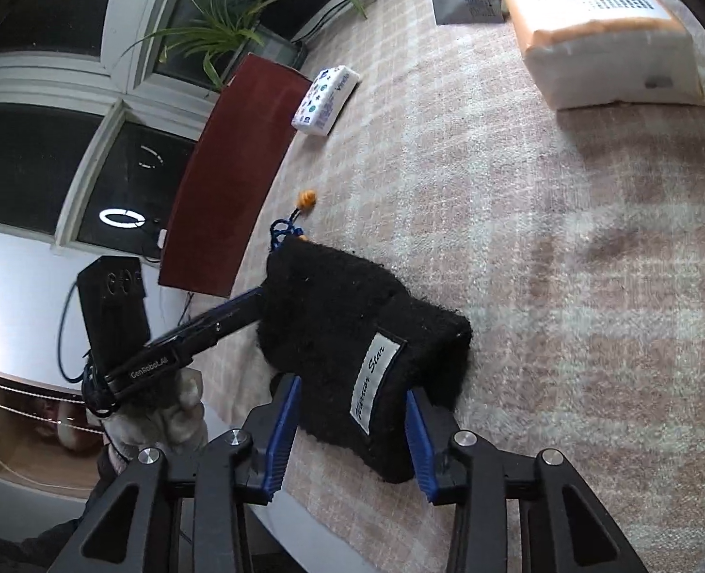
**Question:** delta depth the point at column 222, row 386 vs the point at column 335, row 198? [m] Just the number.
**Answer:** 0.121

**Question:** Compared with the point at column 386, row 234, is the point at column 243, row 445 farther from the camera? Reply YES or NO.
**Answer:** NO

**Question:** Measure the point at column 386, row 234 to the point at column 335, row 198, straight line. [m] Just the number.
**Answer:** 0.072

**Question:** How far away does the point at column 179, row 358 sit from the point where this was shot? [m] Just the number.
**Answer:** 0.159

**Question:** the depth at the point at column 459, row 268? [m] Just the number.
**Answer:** 0.132

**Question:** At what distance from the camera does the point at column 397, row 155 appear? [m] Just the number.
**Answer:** 0.181

